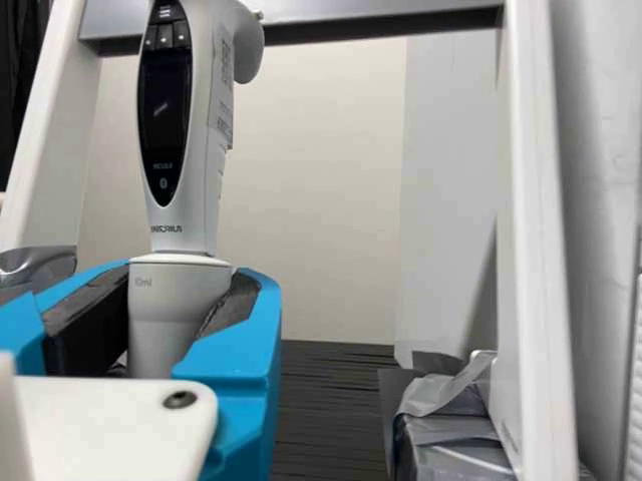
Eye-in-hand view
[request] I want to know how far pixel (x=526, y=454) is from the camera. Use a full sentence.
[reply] Relative to the camera, pixel (x=526, y=454) sits at a depth of 0.18m.
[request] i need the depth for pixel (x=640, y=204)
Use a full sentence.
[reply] Pixel (x=640, y=204) lies at roughly 0.20m from the camera.
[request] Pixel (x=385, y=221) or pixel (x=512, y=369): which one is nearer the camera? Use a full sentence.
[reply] For pixel (x=385, y=221) versus pixel (x=512, y=369), closer to the camera is pixel (x=512, y=369).
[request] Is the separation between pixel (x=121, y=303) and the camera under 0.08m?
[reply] No.
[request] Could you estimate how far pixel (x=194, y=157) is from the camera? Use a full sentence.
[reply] Seen from the camera, pixel (x=194, y=157) lies at a depth of 0.12m.
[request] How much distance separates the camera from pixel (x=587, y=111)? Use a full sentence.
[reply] The distance from the camera to pixel (x=587, y=111) is 0.23m.
